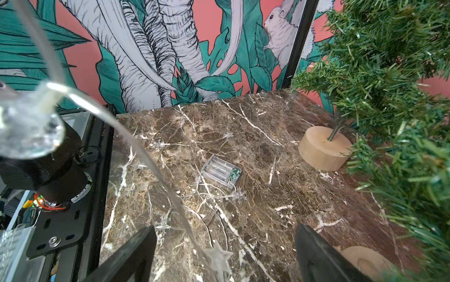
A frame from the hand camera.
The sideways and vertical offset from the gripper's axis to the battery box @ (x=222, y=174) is 0.3cm left and 12.4cm down.
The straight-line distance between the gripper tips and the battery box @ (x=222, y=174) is 25.7cm.
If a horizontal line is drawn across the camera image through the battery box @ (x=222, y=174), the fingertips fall below it.
